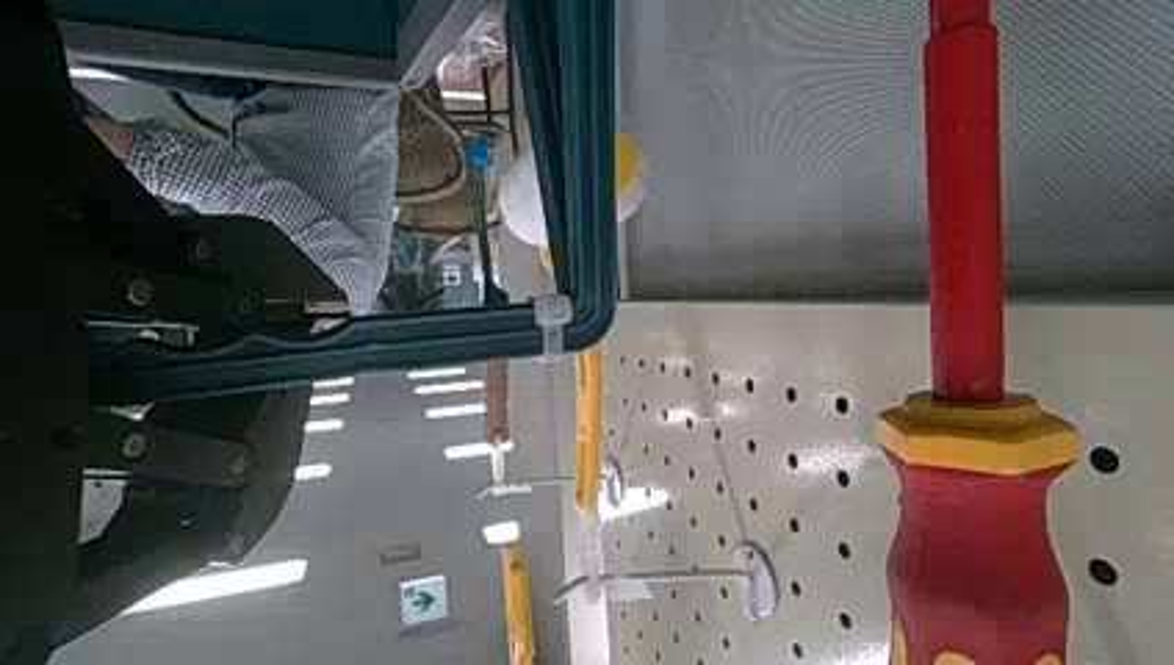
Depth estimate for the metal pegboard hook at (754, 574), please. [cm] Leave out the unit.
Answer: 28.9
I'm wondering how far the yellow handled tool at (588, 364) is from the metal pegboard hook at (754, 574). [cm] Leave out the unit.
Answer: 13.7
